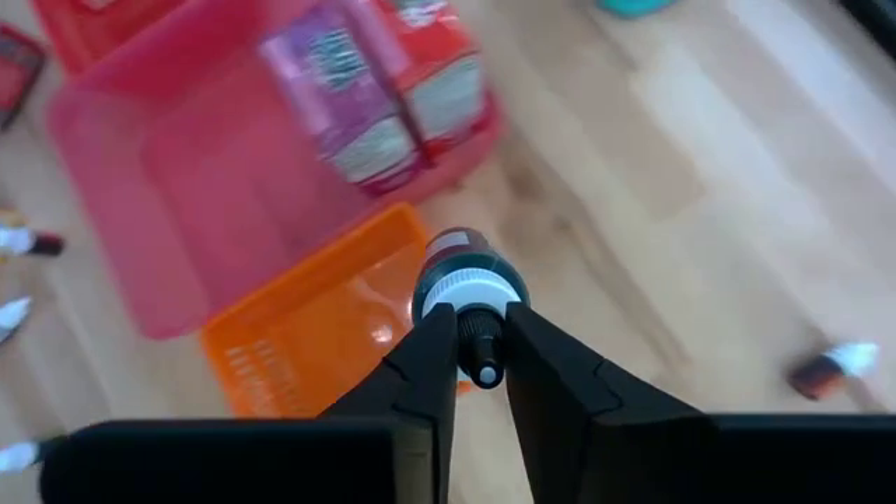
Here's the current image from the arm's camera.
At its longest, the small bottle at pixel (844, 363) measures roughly 5.2cm.
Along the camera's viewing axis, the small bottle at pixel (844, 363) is 26.3cm out.
